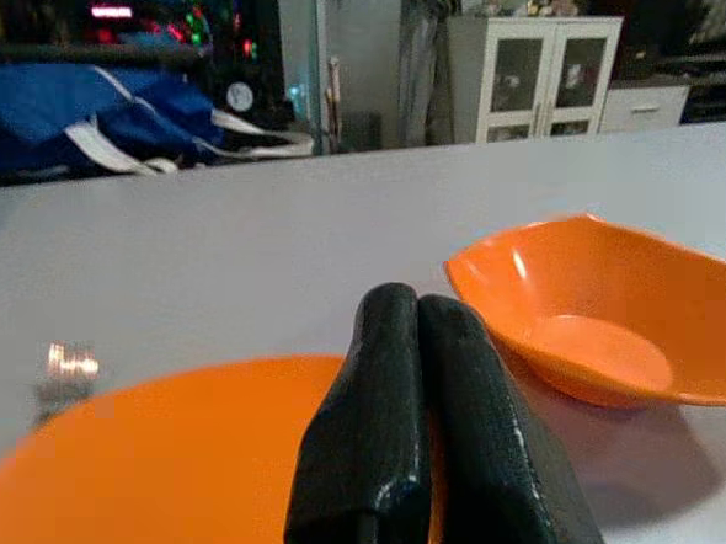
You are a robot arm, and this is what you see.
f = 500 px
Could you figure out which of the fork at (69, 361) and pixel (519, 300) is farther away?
Pixel (519, 300)
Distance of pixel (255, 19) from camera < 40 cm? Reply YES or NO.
NO
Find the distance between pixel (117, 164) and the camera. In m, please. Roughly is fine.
0.68 m
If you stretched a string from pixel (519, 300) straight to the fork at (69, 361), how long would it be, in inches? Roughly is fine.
11 in
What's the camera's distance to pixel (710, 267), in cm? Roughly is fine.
31 cm
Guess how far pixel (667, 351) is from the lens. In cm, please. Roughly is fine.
31 cm
